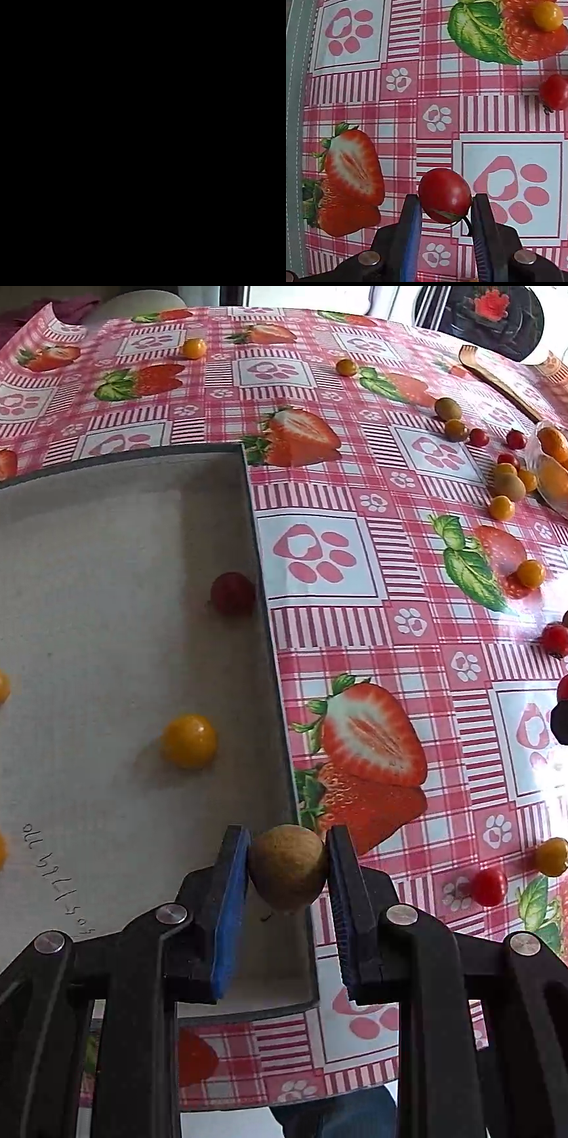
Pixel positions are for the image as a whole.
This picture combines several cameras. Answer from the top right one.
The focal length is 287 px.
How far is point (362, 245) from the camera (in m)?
0.199
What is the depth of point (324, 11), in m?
0.231
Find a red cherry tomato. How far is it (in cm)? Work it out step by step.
Position in the image: (445, 195)
Edge pixels: (428, 172), (461, 219)
Span in pixels = √((461 − 428)² + (219 − 172)²) = 57 px
Real span ≈ 2.4 cm
Distance = focal length × real span ÷ span in pixels = 287 × 2.4 ÷ 57 = 12.1 cm
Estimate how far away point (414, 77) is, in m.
0.201
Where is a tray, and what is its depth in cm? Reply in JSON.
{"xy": [291, 93], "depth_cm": 20.6}
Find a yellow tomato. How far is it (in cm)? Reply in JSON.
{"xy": [548, 16], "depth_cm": 16.7}
